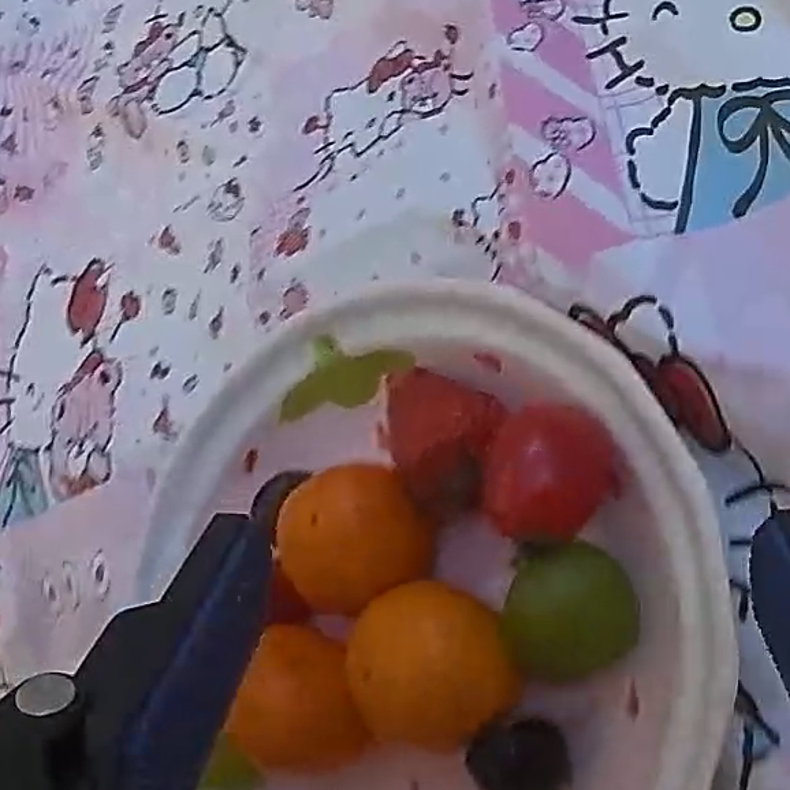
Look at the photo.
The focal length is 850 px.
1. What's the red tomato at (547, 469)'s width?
Roughly 3.0 cm
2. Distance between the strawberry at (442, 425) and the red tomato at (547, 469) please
Roughly 3.4 cm
